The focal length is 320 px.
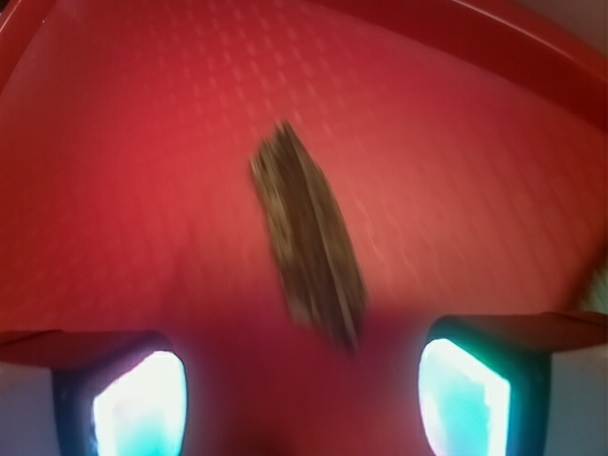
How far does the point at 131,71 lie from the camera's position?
121 millimetres

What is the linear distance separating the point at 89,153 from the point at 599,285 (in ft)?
0.65

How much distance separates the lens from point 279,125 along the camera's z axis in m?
0.12

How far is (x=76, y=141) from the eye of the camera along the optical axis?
0.12m

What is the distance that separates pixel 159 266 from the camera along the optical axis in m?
0.11

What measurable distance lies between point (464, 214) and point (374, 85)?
58 millimetres

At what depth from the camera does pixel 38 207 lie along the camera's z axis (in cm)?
11.5

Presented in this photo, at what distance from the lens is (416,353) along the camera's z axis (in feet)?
0.36

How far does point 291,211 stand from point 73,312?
91 millimetres

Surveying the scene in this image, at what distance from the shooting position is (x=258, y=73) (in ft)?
0.40

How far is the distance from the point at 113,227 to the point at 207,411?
75 mm

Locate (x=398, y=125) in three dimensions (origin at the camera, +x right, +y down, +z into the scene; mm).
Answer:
(35, -38, 118)

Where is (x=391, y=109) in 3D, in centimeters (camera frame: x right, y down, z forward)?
(3.3, -4.4, 11.9)

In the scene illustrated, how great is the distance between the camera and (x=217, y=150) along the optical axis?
0.12m

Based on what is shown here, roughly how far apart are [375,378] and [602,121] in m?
0.13

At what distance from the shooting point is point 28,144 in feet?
0.39

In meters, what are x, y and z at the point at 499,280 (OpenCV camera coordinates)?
(0.070, 0.019, 0.112)

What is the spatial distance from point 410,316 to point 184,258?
0.08m
